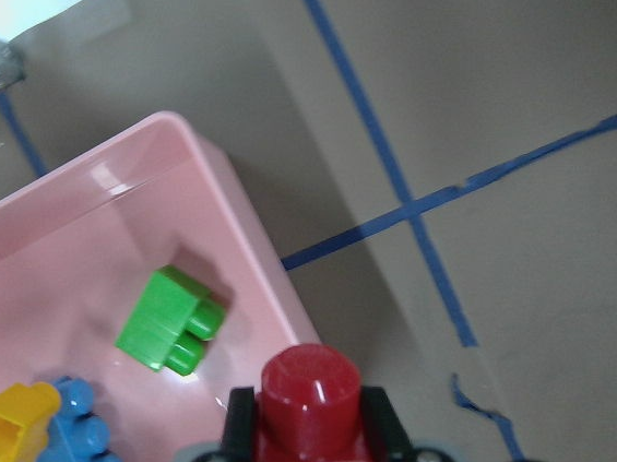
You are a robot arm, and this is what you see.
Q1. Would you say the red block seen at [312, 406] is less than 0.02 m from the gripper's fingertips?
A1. no

